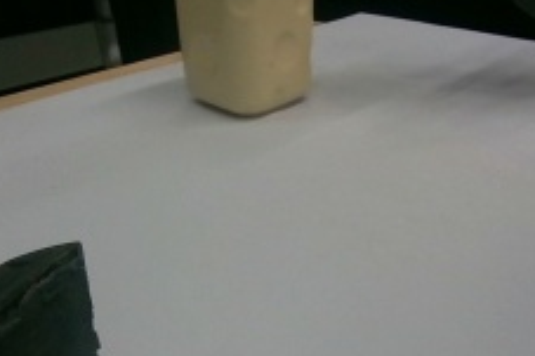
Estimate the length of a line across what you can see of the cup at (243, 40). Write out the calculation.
Actual size ≈ 10.0 cm
Edge pixels: (180, 40), (312, 40)
Size in the image = 312 - 180 = 132 px
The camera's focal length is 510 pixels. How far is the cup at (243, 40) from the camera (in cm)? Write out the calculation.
Distance = focal length × actual size / size in the image = 510 × 10.0 / 132 = 38.6 cm
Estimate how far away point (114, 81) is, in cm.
47.3
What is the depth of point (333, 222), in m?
0.274
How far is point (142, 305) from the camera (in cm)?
22.1
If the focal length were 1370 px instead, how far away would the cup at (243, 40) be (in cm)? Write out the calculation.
Distance = focal length × actual size / size in the image = 1370 × 10.0 / 132 = 103.8 cm
